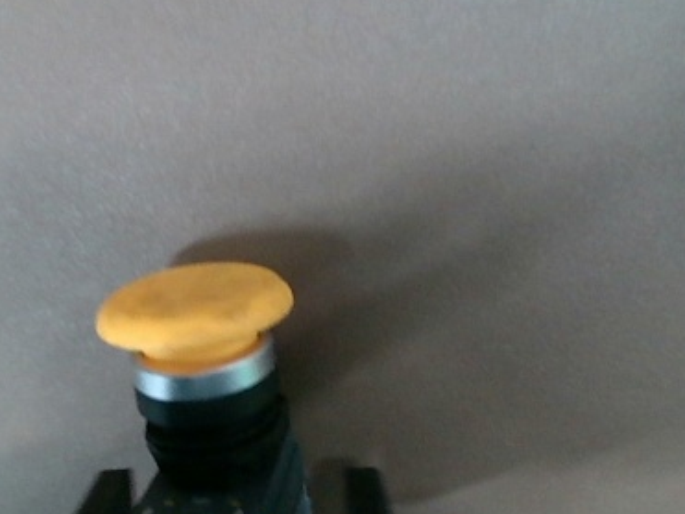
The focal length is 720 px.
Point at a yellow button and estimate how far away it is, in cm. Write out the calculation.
Pixel: (189, 315)
Opposite edges: (96, 330), (292, 302)
Span in pixels = √((292 - 96)² + (330 - 302)²) = 198 px
Real span ≈ 3.8 cm
Distance from the camera = focal length × real span / span in pixels = 720 × 3.8 / 198 = 13.8 cm
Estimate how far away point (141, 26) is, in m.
0.149
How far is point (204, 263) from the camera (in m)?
0.161
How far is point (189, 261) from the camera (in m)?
0.162
